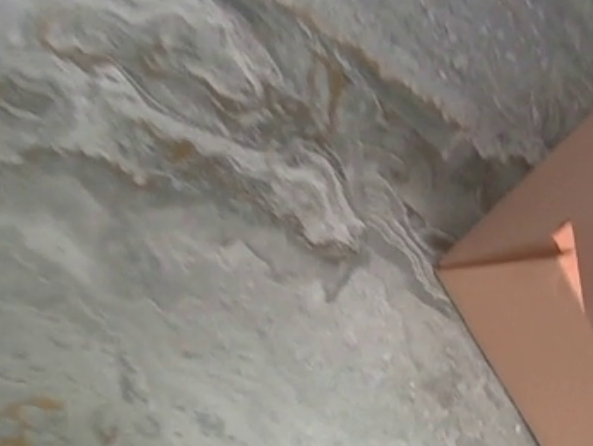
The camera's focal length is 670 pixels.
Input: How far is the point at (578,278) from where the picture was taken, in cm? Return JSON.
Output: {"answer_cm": 15.3}
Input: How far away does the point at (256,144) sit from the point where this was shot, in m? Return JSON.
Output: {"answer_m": 0.164}
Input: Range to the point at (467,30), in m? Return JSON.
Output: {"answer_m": 0.213}
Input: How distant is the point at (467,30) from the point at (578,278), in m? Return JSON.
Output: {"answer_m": 0.092}
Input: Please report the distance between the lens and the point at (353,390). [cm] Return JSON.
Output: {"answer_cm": 16.8}
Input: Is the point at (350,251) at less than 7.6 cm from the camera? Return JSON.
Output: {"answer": false}
